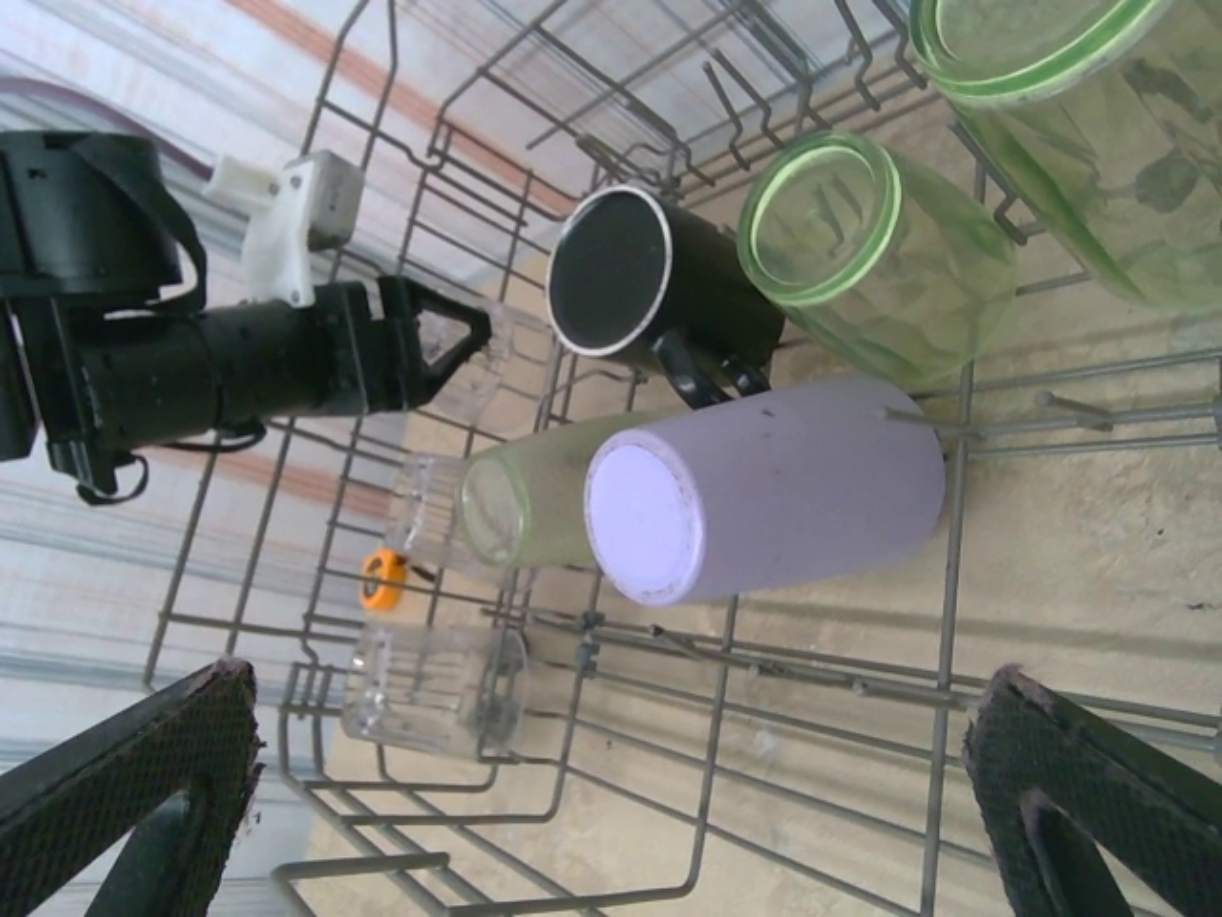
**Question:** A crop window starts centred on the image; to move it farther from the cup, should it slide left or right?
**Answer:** Left

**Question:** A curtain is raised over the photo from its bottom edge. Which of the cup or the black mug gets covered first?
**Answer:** The cup

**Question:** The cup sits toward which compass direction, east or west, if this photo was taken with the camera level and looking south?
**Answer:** West

